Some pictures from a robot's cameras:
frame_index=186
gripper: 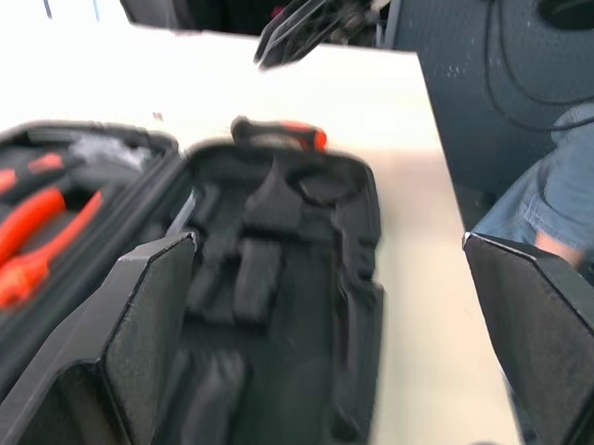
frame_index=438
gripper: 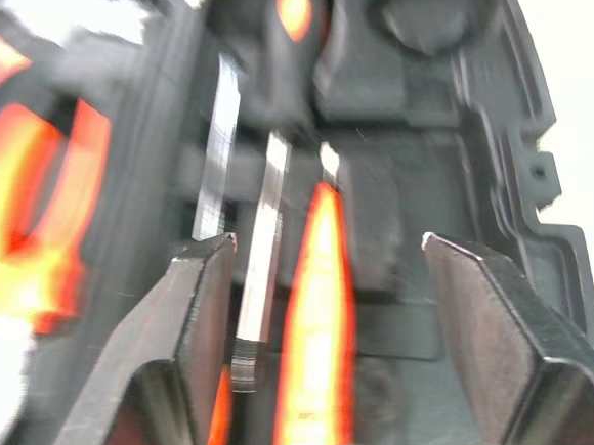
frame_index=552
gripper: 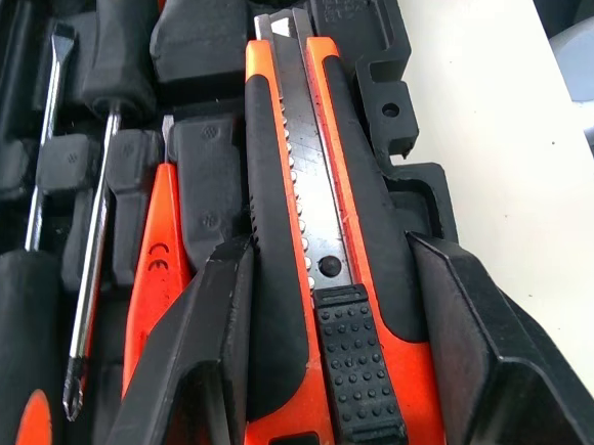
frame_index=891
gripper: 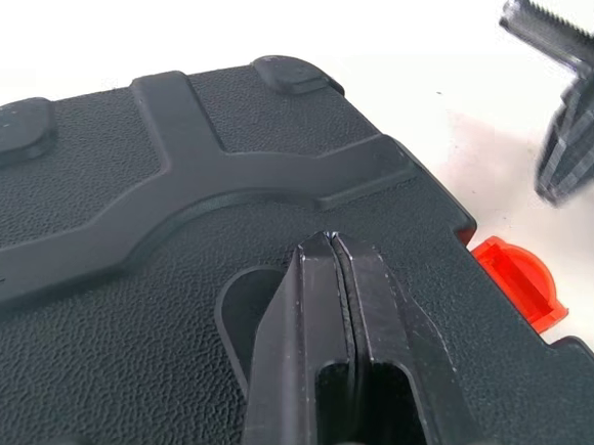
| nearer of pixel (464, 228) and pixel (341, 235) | Pixel (341, 235). |
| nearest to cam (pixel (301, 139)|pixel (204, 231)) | Pixel (204, 231). |
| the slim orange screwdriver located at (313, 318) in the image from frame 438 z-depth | 12.1 centimeters. |
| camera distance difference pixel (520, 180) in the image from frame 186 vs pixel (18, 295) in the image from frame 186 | 58.2 centimeters. |
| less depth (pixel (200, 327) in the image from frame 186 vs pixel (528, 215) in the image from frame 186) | Pixel (200, 327) in the image from frame 186. |
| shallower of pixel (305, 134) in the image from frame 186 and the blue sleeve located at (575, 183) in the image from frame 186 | Pixel (305, 134) in the image from frame 186. |
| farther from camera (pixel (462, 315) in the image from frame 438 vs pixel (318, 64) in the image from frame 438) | Pixel (318, 64) in the image from frame 438. |
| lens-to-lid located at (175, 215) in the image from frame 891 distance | 10.3 centimeters. |
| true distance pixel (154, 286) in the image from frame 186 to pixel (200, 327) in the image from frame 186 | 13.0 centimeters. |
